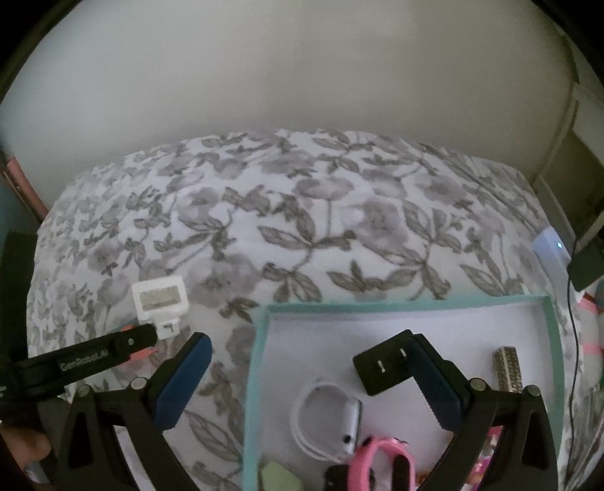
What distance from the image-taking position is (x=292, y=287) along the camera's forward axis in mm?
202

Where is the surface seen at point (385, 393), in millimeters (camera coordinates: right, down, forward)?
(59, 95, 148)

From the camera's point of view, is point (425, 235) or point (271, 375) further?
point (425, 235)

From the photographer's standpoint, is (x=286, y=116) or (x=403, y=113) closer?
(x=403, y=113)

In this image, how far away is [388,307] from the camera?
160mm

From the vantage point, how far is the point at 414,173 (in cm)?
27.4

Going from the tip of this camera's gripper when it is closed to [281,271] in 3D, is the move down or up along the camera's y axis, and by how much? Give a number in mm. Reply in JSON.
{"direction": "up", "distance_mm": 32}

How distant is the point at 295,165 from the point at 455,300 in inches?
9.78

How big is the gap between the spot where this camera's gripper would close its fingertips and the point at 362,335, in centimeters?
6.4

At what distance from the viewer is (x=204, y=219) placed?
251 mm

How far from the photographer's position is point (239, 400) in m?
0.156

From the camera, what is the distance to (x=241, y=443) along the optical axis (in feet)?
0.449

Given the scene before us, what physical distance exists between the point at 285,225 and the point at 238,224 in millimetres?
53

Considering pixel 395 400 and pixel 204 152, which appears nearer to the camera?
pixel 395 400

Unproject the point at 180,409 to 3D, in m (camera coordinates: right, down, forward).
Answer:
(-0.049, 0.056, 0.068)

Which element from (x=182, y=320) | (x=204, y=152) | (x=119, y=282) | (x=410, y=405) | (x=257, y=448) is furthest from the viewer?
(x=204, y=152)

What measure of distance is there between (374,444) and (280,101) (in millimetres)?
475

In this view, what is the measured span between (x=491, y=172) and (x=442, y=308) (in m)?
0.314

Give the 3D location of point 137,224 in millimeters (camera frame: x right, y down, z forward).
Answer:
(-239, -59, 263)

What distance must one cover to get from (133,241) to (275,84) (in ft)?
1.122

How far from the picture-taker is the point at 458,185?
0.859 ft

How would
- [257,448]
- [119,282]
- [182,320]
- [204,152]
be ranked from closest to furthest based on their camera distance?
[257,448] → [182,320] → [119,282] → [204,152]

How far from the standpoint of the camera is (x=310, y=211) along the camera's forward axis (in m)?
0.237

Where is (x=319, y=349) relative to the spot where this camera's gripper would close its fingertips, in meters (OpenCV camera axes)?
(0.009, 0.028, 0.041)

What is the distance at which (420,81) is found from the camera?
0.262m

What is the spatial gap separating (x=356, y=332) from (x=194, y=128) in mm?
485

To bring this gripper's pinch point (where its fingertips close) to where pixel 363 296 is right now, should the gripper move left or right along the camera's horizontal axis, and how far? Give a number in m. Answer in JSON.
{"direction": "right", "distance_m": 0.048}
